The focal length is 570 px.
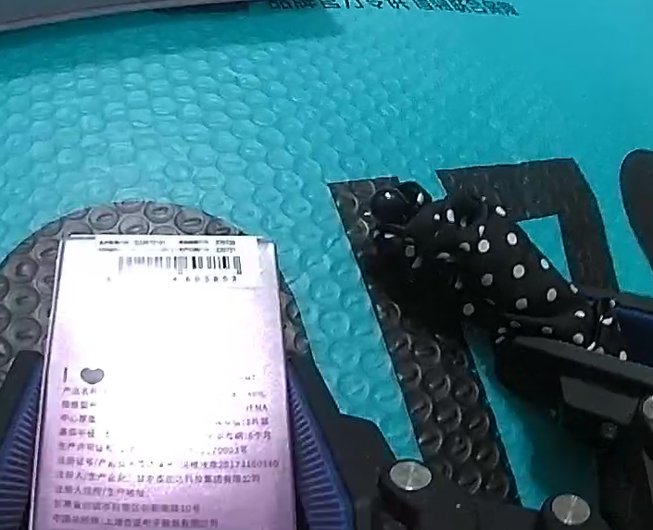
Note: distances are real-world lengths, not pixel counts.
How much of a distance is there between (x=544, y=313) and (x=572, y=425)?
1.15 inches

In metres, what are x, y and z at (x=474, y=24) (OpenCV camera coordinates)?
(0.075, -0.108, 0.245)

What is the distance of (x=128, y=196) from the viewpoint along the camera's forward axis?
148 millimetres

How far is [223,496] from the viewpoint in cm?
10.1

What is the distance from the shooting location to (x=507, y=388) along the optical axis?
15.1 centimetres

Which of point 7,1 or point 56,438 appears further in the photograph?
point 7,1

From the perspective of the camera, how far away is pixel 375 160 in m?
0.179

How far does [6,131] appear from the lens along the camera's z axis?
0.483 ft

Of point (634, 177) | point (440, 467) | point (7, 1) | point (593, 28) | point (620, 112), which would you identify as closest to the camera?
point (440, 467)

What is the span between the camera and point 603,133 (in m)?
0.229

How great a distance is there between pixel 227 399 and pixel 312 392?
1.7 cm

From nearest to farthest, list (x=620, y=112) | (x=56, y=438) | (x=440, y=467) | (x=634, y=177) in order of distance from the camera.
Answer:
1. (x=56, y=438)
2. (x=440, y=467)
3. (x=634, y=177)
4. (x=620, y=112)

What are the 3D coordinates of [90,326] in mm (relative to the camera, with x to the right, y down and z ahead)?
(-48, 13, 109)

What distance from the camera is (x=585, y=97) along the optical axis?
24.1 centimetres

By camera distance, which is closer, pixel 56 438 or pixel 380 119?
pixel 56 438

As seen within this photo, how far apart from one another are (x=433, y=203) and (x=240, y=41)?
0.100 meters

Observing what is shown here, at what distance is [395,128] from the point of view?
0.624 feet

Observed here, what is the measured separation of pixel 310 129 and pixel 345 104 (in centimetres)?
2.0

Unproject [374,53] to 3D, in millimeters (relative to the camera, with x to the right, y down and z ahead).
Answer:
(22, -81, 211)

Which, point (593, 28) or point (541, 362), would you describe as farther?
point (593, 28)

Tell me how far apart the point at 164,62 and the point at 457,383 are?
0.138 meters

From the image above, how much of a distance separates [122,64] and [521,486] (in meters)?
0.178

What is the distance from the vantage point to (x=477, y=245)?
13.8 cm
